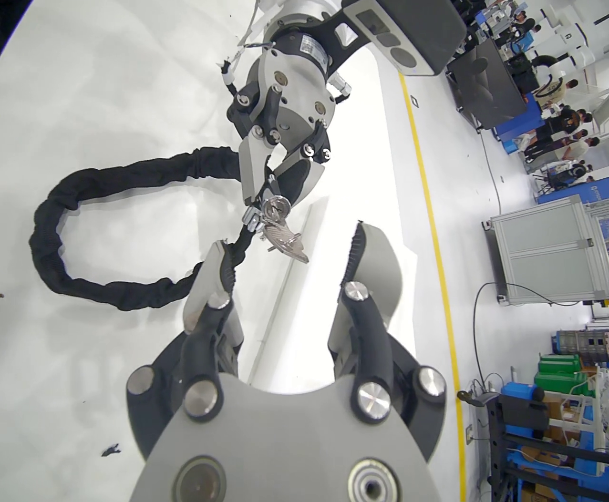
Along the viewing direction, how far away is pixel (453, 211)?
Answer:
2178 mm.
Is pixel (267, 141) in excess of 400 mm from the lens? (Y/N)
Answer:
N.
nearer the camera? pixel (103, 339) or pixel (432, 148)
Answer:
Pixel (103, 339).
